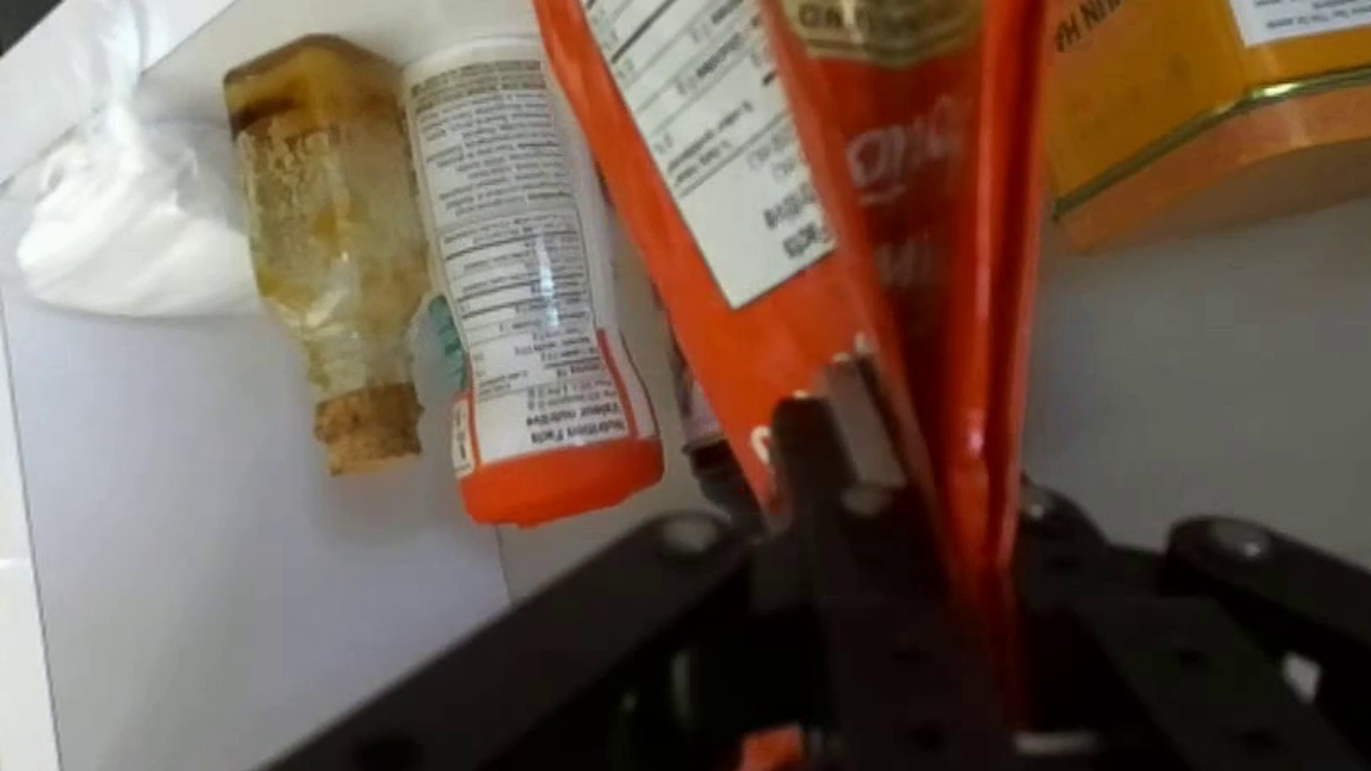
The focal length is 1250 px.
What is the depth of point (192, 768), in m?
0.406
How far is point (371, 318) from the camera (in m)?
0.347
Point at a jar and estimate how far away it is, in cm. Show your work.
Pixel: (530, 277)
Edges: (474, 40), (570, 516)
Apparent size = √((570 − 474)² + (516 − 40)²) = 486 px
Physical size ≈ 14.4 cm
Distance = focal length × physical size / apparent size = 1250 × 14.4 / 486 = 37.0 cm
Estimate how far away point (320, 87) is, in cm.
34.9
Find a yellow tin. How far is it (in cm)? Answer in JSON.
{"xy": [1263, 5], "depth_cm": 25.2}
